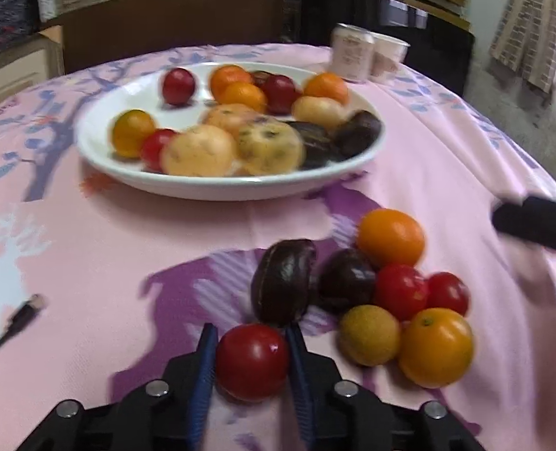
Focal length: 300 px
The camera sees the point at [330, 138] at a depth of 21.2 cm.
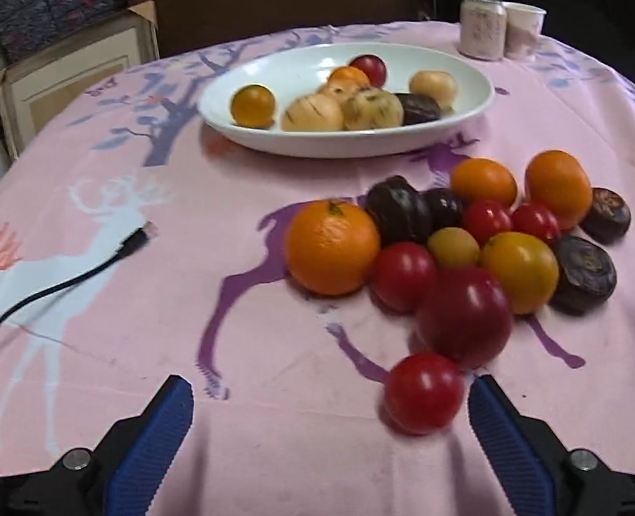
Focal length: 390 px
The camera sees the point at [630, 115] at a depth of 29.7 cm.
